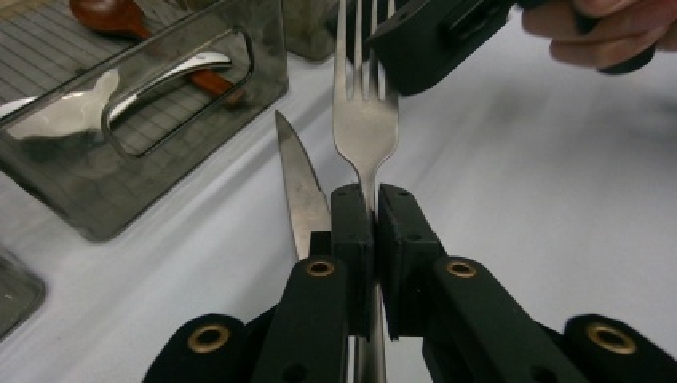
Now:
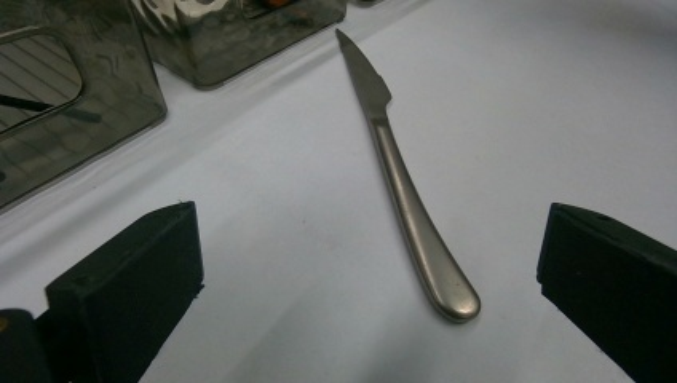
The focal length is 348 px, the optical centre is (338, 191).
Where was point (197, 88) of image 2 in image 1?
[91, 240]
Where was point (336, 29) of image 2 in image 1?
[275, 111]
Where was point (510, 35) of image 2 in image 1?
[493, 92]
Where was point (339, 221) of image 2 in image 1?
out of view
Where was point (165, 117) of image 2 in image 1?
[43, 298]
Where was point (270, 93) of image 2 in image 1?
[183, 236]
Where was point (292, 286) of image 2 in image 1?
out of view
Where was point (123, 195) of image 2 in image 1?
out of view
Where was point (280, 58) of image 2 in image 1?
[201, 171]
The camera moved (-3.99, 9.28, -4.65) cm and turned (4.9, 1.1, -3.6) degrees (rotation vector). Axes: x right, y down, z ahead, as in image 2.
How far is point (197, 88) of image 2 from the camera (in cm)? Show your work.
In image 1: (91, 240)
Lens distortion: small
With the camera's turn undone = (91, 240) rotated by (-4.9, -1.1, 3.6) degrees = (74, 255)
Disparity in y = 255 - 88 = 167 px
Pixels from centre = 255 - 191 = 64 px
Depth = (focal length * move down - pixels from centre * move ahead) / disparity = (348 * 9.28 - 64 * (-4.65)) / 167 = (3229.44 - (-297.6)) / 167 = 3527.04 / 167 = 21.1 cm
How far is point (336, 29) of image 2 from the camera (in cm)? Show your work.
In image 1: (275, 111)
Lens distortion: small
With the camera's turn undone = (275, 111) rotated by (-4.9, -1.1, 3.6) degrees = (273, 138)
Disparity in y = 138 - 29 = 109 px
Pixels from centre = 138 - 191 = -53 px
Depth = (focal length * move down - pixels from centre * move ahead) / disparity = (348 * 9.28 - (-53) * (-4.65)) / 109 = (3229.44 - 246.45) / 109 = 2982.99 / 109 = 27.4 cm
